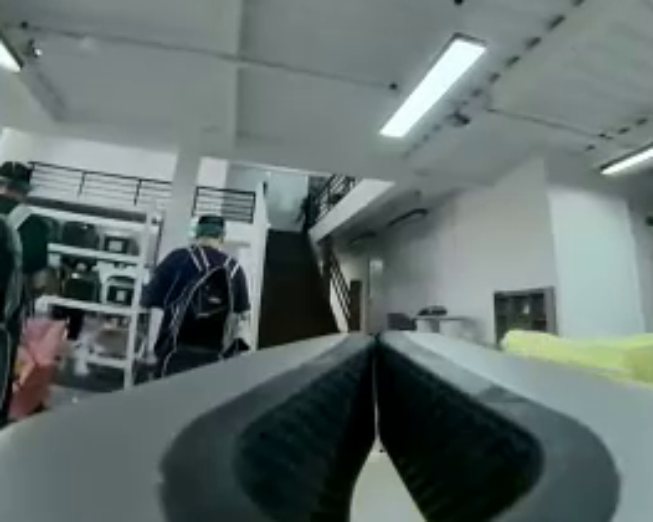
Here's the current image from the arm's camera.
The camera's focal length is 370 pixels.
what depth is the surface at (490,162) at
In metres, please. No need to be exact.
3.85 metres.
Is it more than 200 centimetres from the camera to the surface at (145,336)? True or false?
True.
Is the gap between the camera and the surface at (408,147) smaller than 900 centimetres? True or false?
True.
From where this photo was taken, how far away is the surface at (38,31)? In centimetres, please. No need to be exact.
198 centimetres.
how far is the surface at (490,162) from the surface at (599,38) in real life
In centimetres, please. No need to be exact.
211 centimetres.
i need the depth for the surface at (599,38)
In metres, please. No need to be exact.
1.76 metres.
